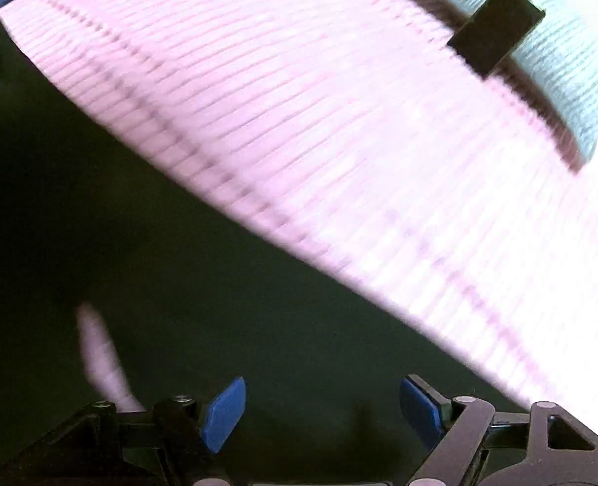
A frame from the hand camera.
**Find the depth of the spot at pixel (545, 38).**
39.2 centimeters

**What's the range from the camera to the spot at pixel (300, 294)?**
27.5 centimeters

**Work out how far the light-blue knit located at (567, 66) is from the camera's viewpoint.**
39.7 centimeters

